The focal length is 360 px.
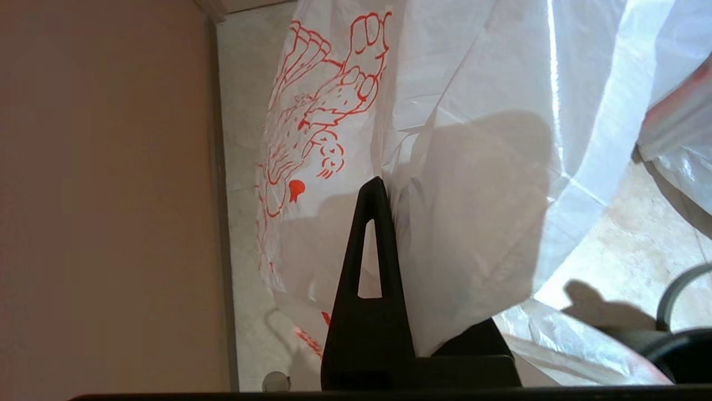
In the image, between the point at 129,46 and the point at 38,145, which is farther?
the point at 129,46

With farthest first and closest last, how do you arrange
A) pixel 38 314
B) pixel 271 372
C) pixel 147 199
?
pixel 271 372 → pixel 147 199 → pixel 38 314

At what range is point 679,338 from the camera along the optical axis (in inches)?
15.38

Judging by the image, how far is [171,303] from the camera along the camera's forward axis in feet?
2.07

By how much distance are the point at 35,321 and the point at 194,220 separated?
356mm

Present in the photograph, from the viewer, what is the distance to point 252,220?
33.38 inches

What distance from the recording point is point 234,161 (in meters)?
0.89

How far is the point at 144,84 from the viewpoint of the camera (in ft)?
2.21

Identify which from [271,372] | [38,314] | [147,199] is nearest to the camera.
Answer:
[38,314]

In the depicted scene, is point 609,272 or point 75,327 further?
point 609,272

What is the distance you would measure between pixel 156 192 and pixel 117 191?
0.09m

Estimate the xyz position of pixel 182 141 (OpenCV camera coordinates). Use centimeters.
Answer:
(-36.5, -13.1, 75.8)

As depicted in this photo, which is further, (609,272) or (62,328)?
(609,272)

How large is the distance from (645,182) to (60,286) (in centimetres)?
93.8

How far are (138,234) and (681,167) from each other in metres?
0.89

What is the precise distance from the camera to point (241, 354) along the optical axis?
0.79m

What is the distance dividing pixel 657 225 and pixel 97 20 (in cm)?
102.6

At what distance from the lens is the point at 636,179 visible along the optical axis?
0.68 metres

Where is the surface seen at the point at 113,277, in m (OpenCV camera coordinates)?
(-0.351, 0.106, 0.519)

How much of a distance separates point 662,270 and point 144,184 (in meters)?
0.91

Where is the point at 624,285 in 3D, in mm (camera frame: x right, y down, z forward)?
(475, 145, 643)

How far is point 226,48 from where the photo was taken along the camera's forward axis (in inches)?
38.07

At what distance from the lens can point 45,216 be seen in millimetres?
439
